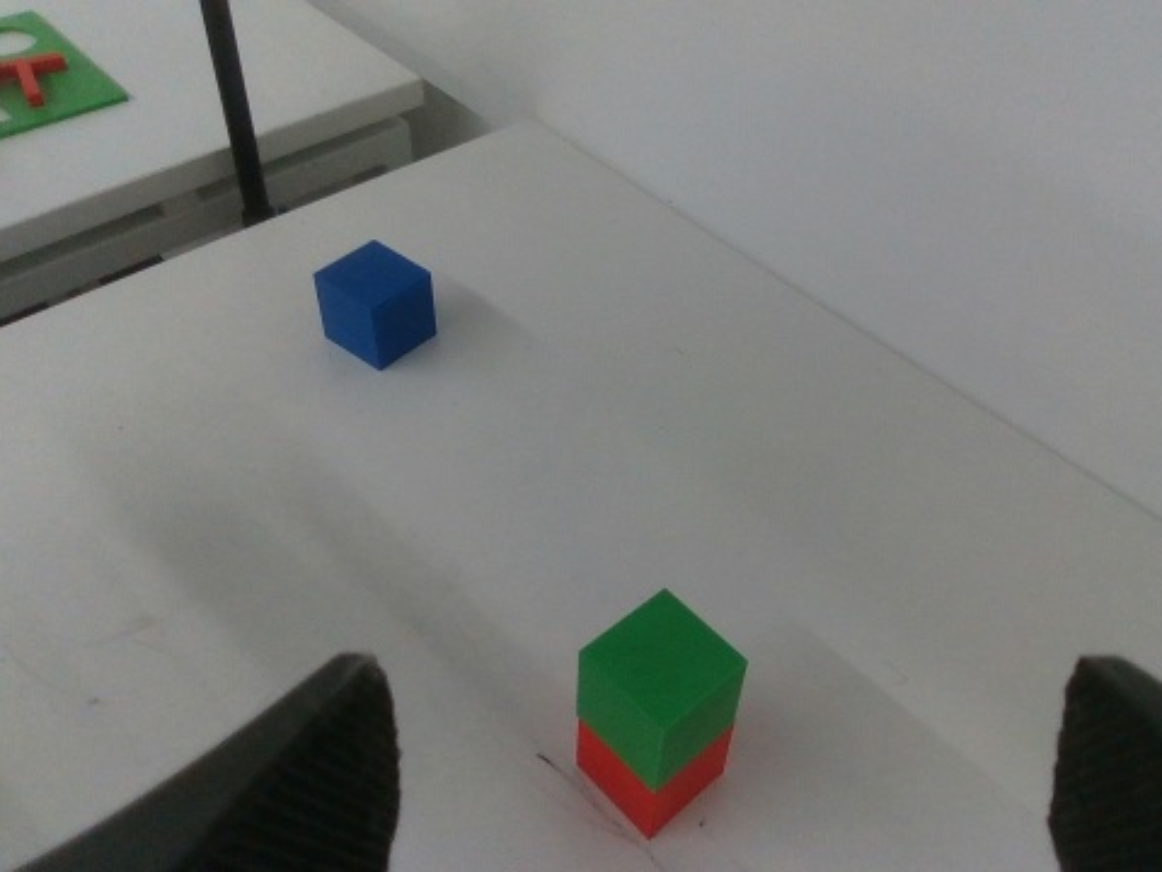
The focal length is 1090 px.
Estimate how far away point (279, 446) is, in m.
0.637
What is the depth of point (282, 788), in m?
0.087
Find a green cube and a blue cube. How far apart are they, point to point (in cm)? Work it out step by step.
Green cube: at (662, 669), depth: about 42.8 cm
Blue cube: at (371, 287), depth: about 66.4 cm
Difference across the image: about 25.3 cm
Depth difference = 66.4 - 42.8 = 23.6 cm
Distance = sqrt(difference across the image^2 + depth difference^2) = sqrt(25.3^2 + 23.6^2) = 34.6 cm
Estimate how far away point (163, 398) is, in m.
0.658
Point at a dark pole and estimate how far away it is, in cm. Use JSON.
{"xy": [226, 83], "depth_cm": 78.7}
